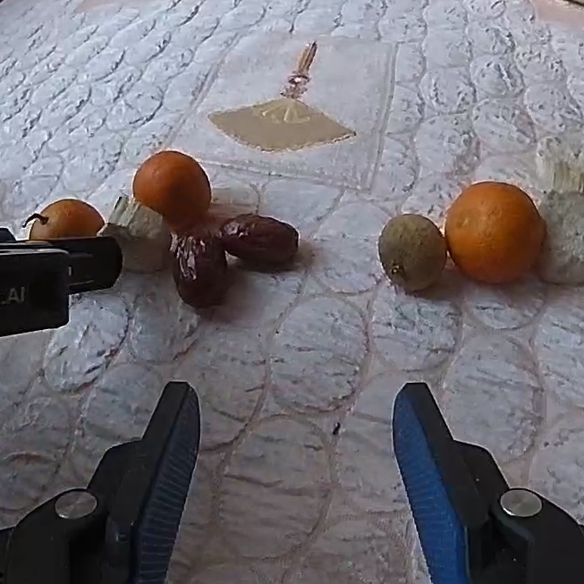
- Using column numbers that increase to the right, is the column of the white chunk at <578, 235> the bigger number compared with the kiwi?
= yes
- Which side should I shove the kiwi from, left or right, so it slides out of the frame across the closer side edge?
= left
- If this image were projected onto a see-through screen, is the small orange at <494, 224> on the right or left for viewers on the projector's side?
= right
